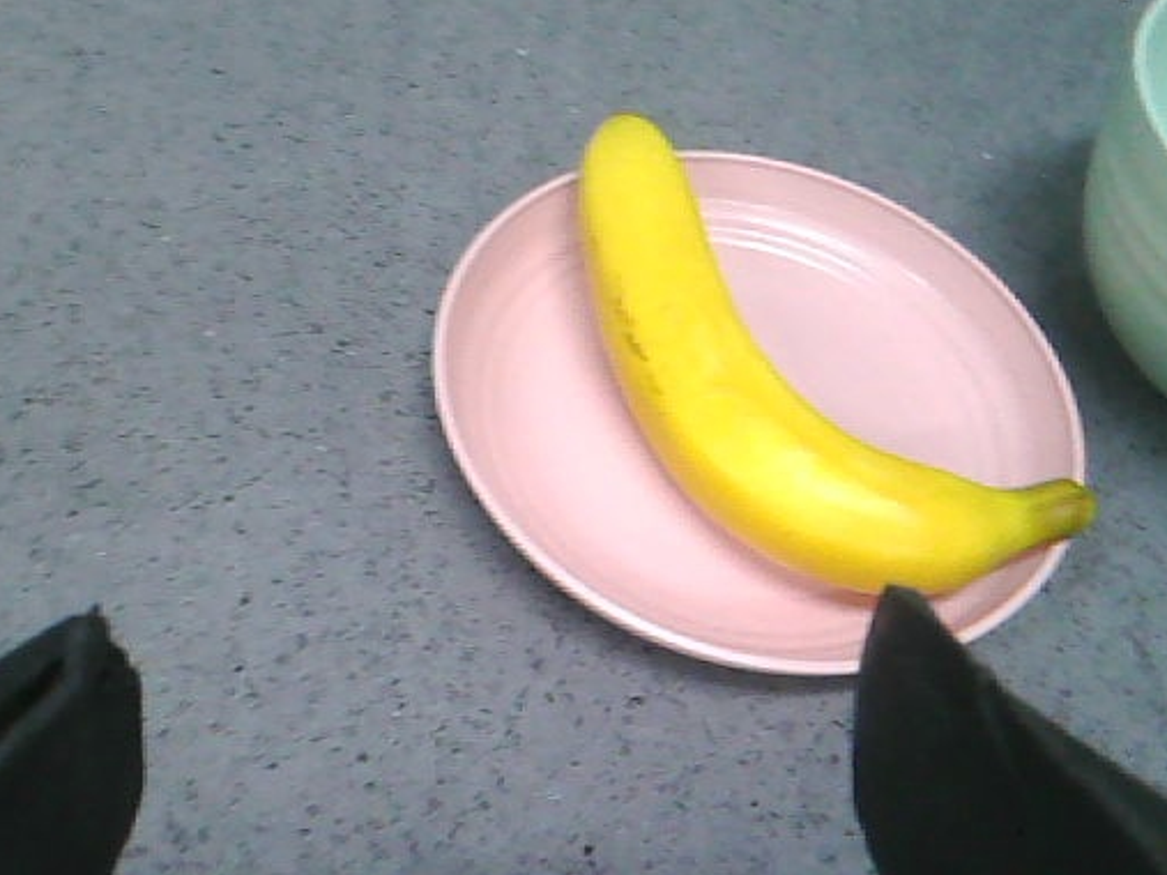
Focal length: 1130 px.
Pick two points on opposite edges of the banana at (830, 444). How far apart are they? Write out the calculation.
Physical span ≈ 15.2 cm
Opposite edges: (582, 237), (984, 574)
Span in the image = √((984 − 582)² + (574 − 237)²) = 525 px
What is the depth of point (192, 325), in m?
0.355
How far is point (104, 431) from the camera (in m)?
0.328
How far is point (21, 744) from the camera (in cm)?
8.3
